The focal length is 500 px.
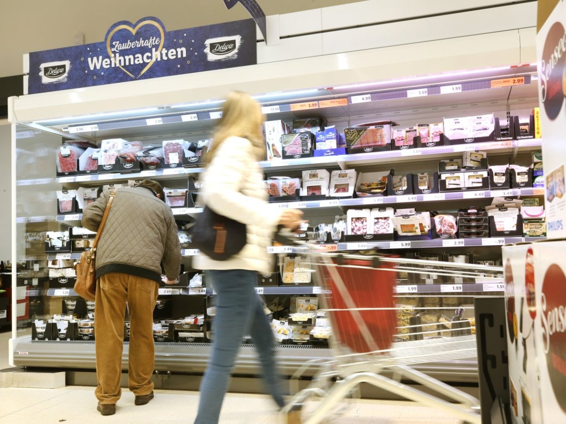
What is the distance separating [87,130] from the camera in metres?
3.86

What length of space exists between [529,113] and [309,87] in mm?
1683

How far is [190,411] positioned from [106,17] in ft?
16.3

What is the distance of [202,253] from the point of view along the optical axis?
2.05 metres

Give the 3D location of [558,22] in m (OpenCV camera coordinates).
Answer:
(0.44, -0.31, 0.80)

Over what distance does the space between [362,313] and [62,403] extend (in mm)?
2310

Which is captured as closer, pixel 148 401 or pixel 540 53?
pixel 540 53

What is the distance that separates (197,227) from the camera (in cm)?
206

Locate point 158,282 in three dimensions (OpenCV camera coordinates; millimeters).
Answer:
(-818, 465, 3264)

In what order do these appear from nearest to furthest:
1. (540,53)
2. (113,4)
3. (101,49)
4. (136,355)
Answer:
(540,53)
(136,355)
(101,49)
(113,4)

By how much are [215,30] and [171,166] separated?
1059mm

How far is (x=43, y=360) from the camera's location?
3.65 metres

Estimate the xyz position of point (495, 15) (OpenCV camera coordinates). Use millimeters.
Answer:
(1263, -1165, 2951)

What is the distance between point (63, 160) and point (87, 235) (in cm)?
66

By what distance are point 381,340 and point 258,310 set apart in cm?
62

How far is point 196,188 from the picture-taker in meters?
3.81

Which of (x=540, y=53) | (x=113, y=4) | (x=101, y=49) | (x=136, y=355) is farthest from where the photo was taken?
(x=113, y=4)

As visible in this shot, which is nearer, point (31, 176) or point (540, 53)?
point (540, 53)

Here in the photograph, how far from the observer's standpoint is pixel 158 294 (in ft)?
12.2

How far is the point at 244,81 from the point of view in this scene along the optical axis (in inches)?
130

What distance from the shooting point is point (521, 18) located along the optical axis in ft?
9.57

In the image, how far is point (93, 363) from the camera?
3.55 m
